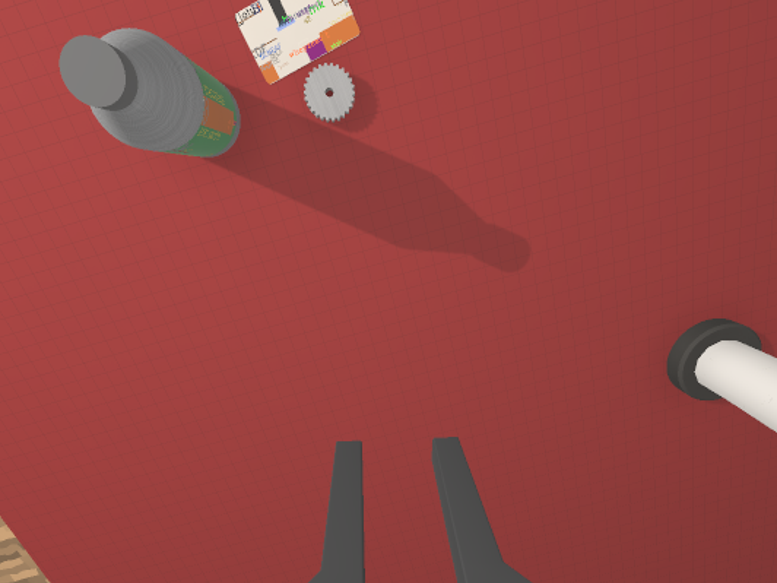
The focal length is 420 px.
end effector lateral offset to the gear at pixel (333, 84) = Left: 29 mm
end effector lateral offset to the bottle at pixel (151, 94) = Left: 122 mm
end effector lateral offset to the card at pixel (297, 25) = Left: 58 mm
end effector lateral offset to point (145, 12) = Left: 175 mm
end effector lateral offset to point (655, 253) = Right: 284 mm
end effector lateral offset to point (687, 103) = Right: 282 mm
